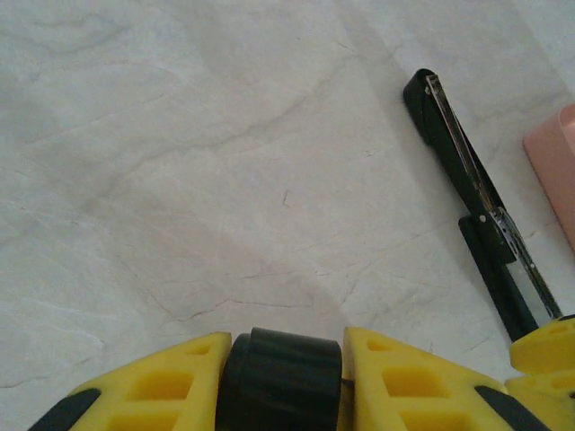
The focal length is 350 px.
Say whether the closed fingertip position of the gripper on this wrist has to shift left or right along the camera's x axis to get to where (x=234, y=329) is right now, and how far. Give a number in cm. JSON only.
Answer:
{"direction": "left", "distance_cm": 3.4}

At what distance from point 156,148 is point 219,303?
0.403 feet

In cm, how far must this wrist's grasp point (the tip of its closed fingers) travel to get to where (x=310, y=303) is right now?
17.0

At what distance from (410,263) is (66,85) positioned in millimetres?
299

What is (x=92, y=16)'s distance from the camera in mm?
279

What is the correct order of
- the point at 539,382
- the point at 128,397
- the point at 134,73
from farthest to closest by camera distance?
1. the point at 134,73
2. the point at 539,382
3. the point at 128,397

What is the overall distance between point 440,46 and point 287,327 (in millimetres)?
331

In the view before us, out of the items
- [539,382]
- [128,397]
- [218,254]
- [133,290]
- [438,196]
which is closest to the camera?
[128,397]

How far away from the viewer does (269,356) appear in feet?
0.263

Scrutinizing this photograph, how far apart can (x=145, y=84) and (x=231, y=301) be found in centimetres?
17.9

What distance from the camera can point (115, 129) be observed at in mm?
258

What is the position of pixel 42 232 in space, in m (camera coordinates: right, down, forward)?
(-0.156, 0.010, 0.227)

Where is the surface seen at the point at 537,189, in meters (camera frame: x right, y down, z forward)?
(0.255, -0.028, 0.349)

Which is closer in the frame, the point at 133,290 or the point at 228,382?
the point at 228,382

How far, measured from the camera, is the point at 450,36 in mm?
379

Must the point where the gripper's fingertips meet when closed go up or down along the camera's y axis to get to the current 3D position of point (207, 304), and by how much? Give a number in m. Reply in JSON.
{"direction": "down", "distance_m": 0.025}

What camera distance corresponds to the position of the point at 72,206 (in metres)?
0.236

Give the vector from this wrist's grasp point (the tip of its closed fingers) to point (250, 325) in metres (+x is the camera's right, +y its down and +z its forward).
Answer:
(-0.023, 0.040, 0.151)

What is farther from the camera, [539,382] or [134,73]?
[134,73]

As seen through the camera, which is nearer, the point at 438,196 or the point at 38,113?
the point at 38,113

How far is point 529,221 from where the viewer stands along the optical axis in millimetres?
335

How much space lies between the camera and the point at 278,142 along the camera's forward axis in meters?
0.289

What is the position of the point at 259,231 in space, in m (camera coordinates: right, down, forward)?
(-0.017, 0.011, 0.265)

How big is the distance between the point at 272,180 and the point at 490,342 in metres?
0.223

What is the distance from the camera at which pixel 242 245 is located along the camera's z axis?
0.258 metres

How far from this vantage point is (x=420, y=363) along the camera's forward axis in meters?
0.071

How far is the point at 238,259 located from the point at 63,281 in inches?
4.45
